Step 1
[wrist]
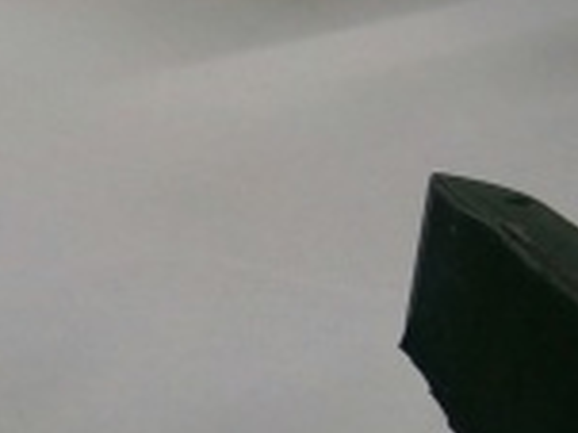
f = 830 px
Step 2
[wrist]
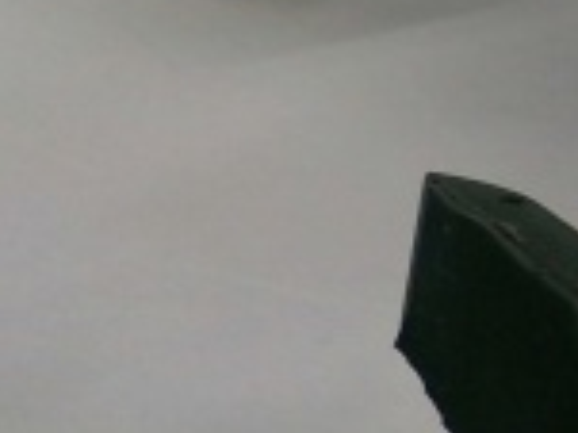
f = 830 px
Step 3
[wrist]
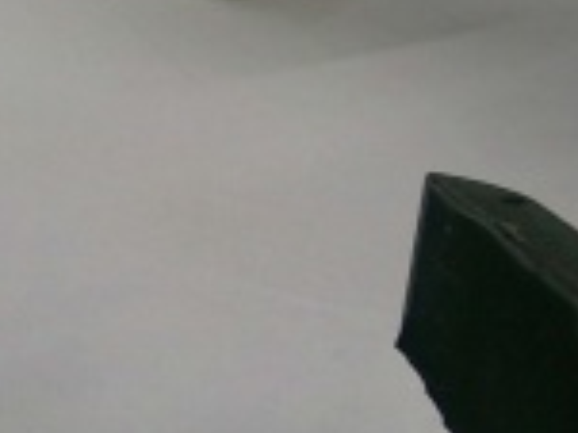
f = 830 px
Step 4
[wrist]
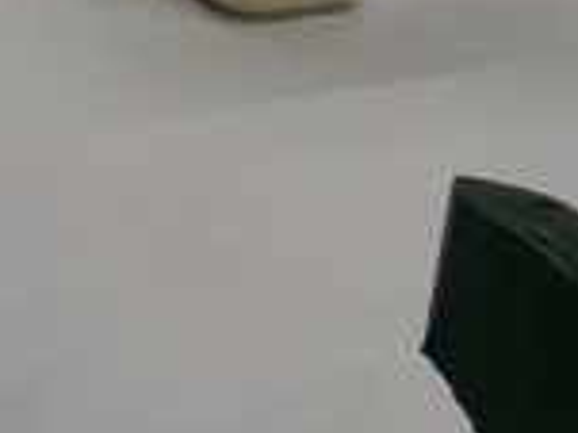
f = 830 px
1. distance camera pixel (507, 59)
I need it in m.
0.357 m, roughly.
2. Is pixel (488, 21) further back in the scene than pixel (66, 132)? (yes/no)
Yes.
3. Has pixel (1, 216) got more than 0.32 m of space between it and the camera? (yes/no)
No.
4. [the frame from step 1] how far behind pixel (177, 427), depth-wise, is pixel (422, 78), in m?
Looks like 0.122 m.
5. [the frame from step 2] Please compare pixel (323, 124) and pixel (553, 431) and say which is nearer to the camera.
Pixel (553, 431) is nearer.
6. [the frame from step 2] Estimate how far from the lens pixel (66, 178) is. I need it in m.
Pixel (66, 178) sits about 0.219 m away.
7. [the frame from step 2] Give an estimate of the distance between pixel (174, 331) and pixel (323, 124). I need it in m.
They're about 0.100 m apart.
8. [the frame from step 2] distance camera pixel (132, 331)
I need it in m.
Roughly 0.184 m from the viewpoint.
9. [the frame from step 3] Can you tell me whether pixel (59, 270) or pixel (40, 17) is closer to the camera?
That's pixel (59, 270).
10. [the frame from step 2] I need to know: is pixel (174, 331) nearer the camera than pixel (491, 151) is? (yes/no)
Yes.
